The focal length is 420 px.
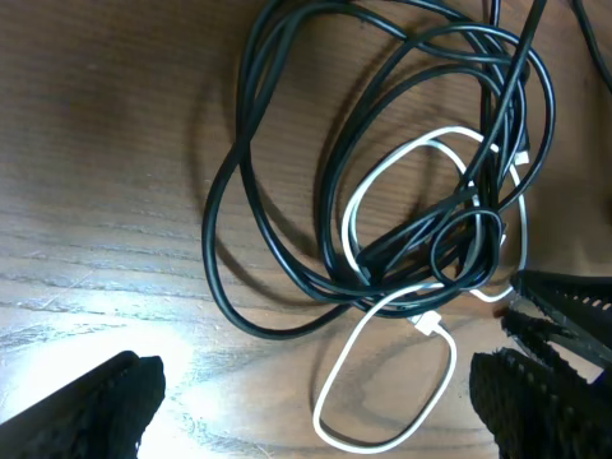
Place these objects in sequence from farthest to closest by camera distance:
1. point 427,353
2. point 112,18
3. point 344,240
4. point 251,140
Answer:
point 427,353 > point 344,240 > point 251,140 > point 112,18

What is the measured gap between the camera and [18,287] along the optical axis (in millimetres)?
153

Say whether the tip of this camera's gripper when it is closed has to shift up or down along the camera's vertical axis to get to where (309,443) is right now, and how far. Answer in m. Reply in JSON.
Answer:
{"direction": "down", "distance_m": 0.079}

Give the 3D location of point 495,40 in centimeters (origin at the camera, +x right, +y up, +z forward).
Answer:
(10.0, 10.0, 21.4)

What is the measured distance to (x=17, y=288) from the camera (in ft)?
0.50

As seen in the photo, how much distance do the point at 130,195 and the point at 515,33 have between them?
8.81 inches

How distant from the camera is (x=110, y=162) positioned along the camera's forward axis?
0.16 m

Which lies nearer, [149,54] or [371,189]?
[149,54]

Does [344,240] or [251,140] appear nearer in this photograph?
[251,140]

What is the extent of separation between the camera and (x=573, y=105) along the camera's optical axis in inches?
10.26

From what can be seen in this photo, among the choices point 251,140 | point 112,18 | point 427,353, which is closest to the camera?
point 112,18

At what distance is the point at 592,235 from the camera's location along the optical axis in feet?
0.95

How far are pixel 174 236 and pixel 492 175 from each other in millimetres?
169

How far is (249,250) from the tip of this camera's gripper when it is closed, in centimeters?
9.9

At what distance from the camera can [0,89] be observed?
14.2cm

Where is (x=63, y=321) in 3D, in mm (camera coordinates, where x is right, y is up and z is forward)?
(-93, -36, 161)

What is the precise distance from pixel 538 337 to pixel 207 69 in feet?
0.72

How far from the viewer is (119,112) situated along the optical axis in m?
0.16

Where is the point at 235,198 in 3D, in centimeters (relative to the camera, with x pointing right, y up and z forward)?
(-3.1, 1.4, 18.1)

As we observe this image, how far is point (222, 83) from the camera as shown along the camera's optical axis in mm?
171

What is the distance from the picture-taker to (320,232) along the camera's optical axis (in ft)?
0.64

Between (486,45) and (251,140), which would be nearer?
(251,140)

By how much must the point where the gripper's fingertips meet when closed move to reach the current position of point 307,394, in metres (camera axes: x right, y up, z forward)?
(-0.001, -0.051, 0.117)

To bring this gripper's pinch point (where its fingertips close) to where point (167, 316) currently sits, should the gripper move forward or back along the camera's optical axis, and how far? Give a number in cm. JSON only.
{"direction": "forward", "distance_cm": 8.2}

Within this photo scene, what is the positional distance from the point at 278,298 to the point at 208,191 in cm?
6.0

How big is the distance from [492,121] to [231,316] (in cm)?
16.0

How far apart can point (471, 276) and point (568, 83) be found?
0.472 ft
